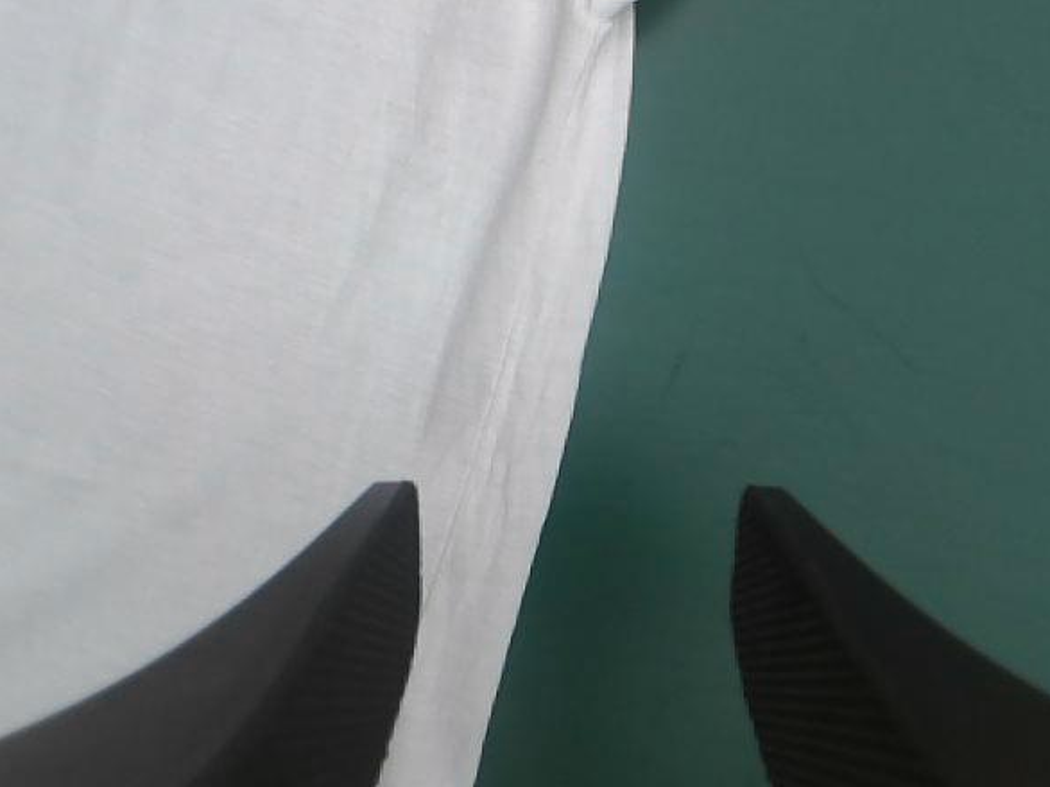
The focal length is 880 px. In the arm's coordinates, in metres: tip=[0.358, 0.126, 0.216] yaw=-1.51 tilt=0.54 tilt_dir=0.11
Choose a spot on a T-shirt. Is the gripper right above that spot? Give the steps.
T-shirt: at (309, 164)
Going straight down, the gripper lands at: (581, 511)
Offset right in the image ~ -0.081 m
Offset up in the image ~ 0.098 m
Image right, in the arm's axes = (cos(yaw), sin(yaw)) = (cos(-1.51), sin(-1.51)) = (0.061, -0.998)
Image up, in the arm's axes = (-sin(yaw), cos(yaw)) = (0.998, 0.061)
Move = offset right * image right + offset up * image up = -0.081 * (0.061, -0.998) + 0.098 * (0.998, 0.061) = (0.093, 0.087) m
Target = tip + move = (0.358, 0.126) + (0.093, 0.087) = (0.451, 0.213) m
Length of the move = sqrt(0.093**2 + 0.087**2) = 0.127 m
Lined up (within 0.02 m)? 0.127 >= 0.02, so no
